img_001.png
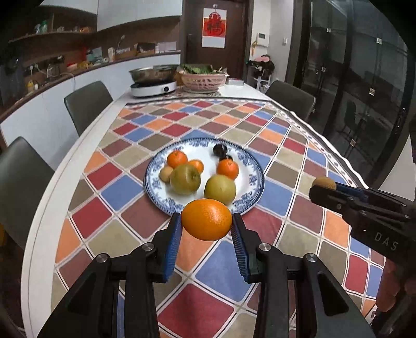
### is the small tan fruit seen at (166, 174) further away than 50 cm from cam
nope

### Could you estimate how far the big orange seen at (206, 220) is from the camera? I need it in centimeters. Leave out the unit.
10.1

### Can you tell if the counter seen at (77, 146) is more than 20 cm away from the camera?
yep

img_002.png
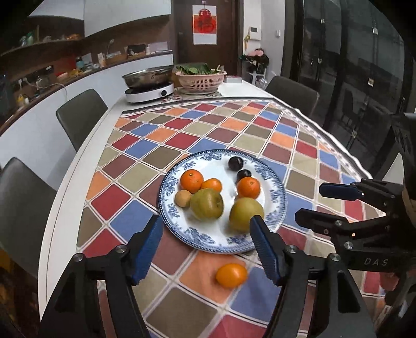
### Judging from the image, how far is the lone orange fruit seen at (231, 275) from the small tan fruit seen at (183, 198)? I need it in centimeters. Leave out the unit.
13.4

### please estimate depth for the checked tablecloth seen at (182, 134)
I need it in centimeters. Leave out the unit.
42.2

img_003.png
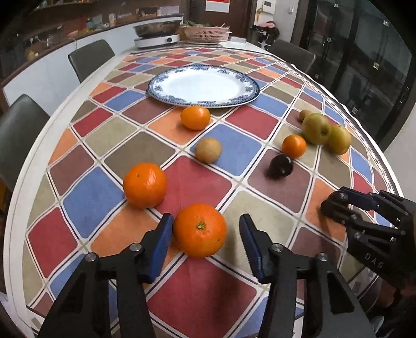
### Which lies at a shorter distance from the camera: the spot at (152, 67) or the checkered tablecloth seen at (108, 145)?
checkered tablecloth seen at (108, 145)

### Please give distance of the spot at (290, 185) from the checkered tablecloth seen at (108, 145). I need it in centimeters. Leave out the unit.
23.3

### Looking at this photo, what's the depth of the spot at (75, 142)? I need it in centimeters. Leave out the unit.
18.9

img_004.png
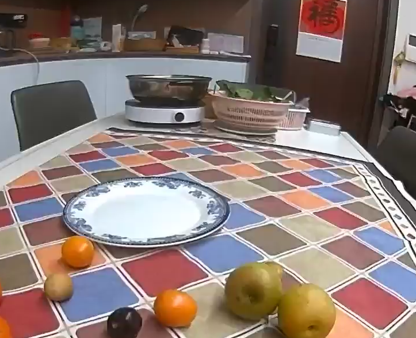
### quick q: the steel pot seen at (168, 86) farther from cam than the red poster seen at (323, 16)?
nope

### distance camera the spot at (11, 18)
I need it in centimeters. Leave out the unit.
171.0

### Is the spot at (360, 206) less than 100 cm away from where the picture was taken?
yep

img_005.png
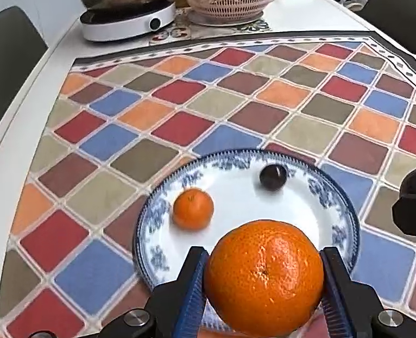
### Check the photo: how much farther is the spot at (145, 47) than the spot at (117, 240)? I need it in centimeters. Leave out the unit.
37.5

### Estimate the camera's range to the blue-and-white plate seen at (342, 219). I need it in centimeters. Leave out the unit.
31.1

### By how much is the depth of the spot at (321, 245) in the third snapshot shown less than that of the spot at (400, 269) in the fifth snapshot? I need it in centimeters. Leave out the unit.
14.9

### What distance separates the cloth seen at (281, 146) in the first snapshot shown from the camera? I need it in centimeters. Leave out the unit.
39.8

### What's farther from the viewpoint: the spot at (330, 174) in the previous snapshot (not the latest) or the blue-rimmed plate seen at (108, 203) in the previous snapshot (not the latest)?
spot at (330, 174) in the previous snapshot (not the latest)

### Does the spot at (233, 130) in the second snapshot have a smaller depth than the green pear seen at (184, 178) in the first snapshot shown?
nope

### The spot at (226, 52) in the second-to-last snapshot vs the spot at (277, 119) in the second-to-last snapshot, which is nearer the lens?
spot at (277, 119) in the second-to-last snapshot

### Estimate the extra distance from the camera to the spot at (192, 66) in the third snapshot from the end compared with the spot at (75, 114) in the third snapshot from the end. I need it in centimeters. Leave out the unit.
9.5

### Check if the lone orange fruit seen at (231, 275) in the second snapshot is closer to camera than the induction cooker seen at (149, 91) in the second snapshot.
yep

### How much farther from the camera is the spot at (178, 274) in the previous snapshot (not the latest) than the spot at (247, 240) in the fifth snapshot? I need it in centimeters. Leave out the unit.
24.3

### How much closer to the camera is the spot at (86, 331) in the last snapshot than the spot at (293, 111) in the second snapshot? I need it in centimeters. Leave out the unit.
32.2

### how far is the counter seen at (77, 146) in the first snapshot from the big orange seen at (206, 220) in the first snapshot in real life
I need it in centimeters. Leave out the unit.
50.6

